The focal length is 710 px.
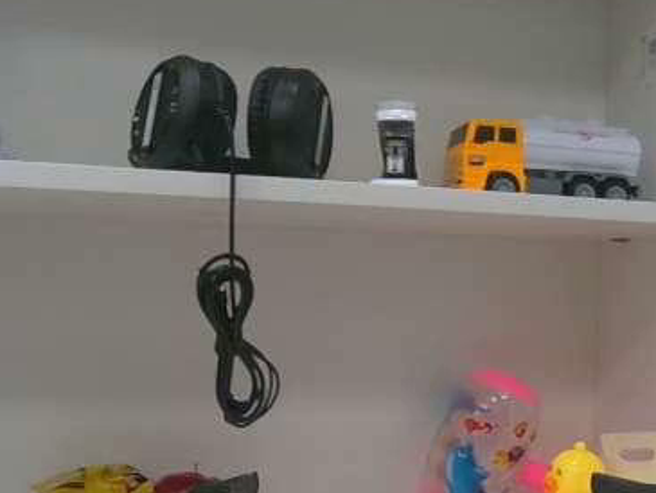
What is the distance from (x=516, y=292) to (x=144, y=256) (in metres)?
0.42

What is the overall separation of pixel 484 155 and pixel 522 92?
20.3 cm

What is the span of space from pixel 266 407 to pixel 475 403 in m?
0.31

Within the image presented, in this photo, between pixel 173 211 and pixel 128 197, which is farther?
pixel 173 211

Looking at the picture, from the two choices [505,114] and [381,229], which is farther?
[505,114]

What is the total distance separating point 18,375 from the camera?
72.7 centimetres

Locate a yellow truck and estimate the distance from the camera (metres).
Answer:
[543,157], 0.695 metres

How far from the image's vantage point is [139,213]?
0.66 meters

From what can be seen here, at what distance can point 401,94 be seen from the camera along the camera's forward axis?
0.82 m

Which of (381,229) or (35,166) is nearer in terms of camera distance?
(35,166)

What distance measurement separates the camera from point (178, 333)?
75.5cm

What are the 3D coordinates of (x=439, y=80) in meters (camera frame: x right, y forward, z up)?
(0.130, 0.827, 0.190)

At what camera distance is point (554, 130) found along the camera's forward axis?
703 millimetres

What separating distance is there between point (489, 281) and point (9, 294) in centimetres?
51.5

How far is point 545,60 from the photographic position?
851 mm

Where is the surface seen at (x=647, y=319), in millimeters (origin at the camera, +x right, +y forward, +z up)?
(354, 746, -80)

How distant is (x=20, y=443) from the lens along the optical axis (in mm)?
723

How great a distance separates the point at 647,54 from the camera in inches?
30.79
